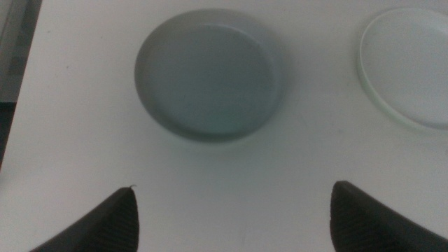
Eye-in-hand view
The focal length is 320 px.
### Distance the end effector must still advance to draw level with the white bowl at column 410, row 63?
~32.3 cm

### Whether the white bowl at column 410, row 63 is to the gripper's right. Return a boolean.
true

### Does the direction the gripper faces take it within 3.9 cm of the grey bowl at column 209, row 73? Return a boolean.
true

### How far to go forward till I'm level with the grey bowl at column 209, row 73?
~29.2 cm

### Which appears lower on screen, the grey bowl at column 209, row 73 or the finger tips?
the finger tips

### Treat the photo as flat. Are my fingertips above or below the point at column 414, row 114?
below

